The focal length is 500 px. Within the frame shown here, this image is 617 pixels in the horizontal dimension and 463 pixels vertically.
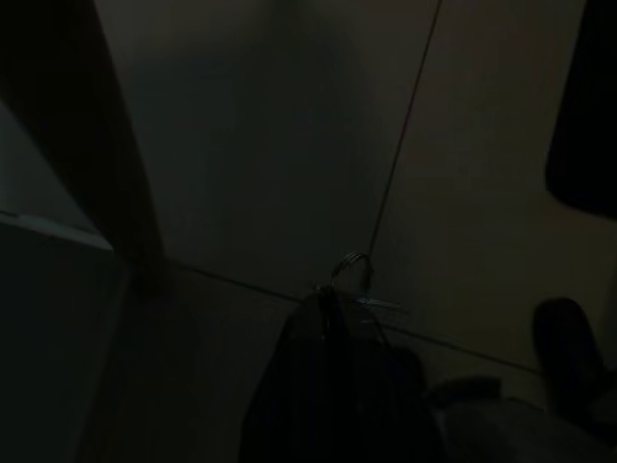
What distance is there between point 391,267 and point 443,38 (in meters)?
0.32

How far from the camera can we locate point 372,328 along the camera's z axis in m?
0.09

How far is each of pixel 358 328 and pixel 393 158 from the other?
59.0 cm

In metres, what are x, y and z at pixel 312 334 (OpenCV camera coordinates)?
(0.001, 0.017, 0.082)

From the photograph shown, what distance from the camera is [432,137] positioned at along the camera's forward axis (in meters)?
0.66

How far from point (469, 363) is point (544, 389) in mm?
100

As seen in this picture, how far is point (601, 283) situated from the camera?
0.64 metres

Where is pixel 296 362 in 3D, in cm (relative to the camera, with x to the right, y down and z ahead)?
(-0.2, 2.0, 7.5)

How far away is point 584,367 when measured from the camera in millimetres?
580

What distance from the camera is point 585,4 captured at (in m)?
0.69

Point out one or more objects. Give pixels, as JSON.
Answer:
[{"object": "keys", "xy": [365, 275]}]

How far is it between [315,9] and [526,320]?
496mm

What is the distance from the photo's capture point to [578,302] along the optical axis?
636 mm

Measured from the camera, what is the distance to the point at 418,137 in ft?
2.17

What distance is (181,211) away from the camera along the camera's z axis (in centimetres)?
63.8
